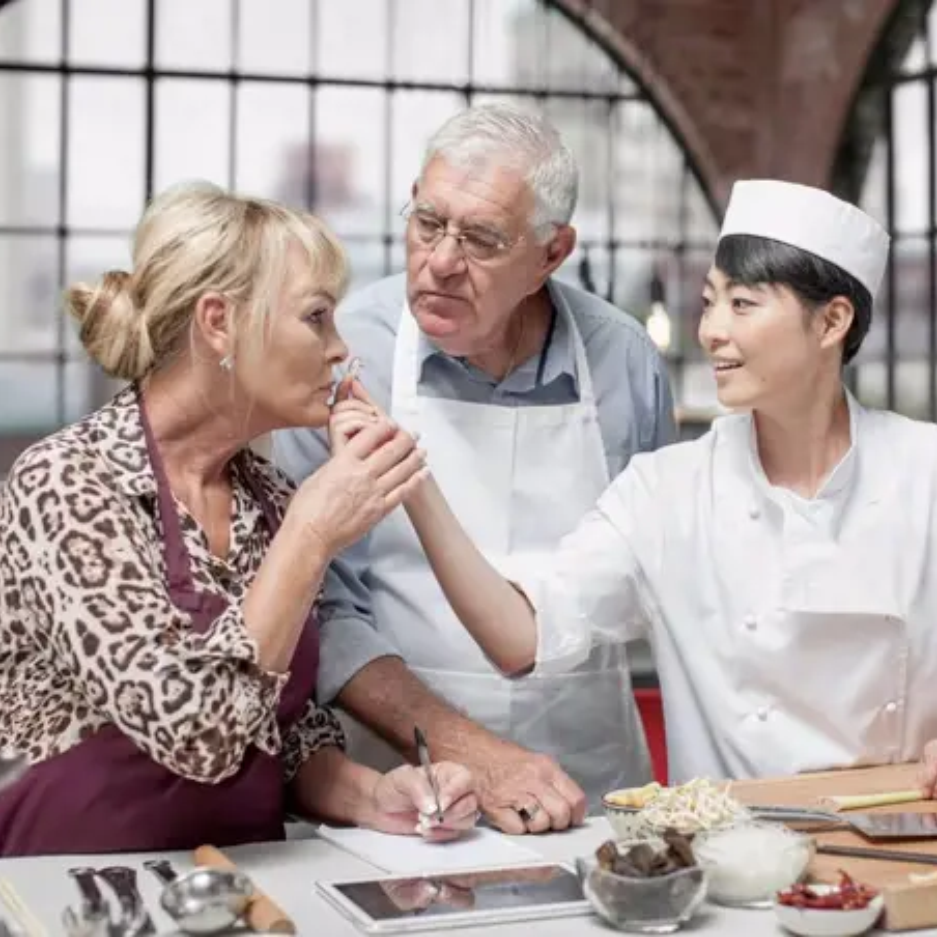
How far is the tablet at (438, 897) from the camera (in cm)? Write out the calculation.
Endpoints: (338, 909), (583, 889)
True span: about 27.4 cm
Apparent span = sqrt((583 - 338)^2 + (909 - 889)^2) = 246 px
Focal length: about 1730 px
Depth = focal length * true span / apparent span = 1730 * 27.4 / 246 = 192.7 cm
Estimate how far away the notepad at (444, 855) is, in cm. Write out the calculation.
Endpoints: (316, 832), (544, 859)
True span: about 29.1 cm
Apparent span = sqrt((544 - 316)^2 + (859 - 832)^2) = 230 px
Depth = focal length * true span / apparent span = 1730 * 29.1 / 230 = 218.9 cm
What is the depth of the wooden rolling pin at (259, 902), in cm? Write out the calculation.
Endpoints: (198, 847), (292, 936)
True span: about 13.6 cm
Apparent span = sqrt((292 - 198)^2 + (936 - 847)^2) = 129 px
Depth = focal length * true span / apparent span = 1730 * 13.6 / 129 = 182.4 cm
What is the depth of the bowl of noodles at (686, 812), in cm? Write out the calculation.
Endpoints: (607, 820), (747, 808)
True span: about 16.4 cm
Apparent span = sqrt((747 - 607)^2 + (820 - 808)^2) = 141 px
Depth = focal length * true span / apparent span = 1730 * 16.4 / 141 = 201.2 cm
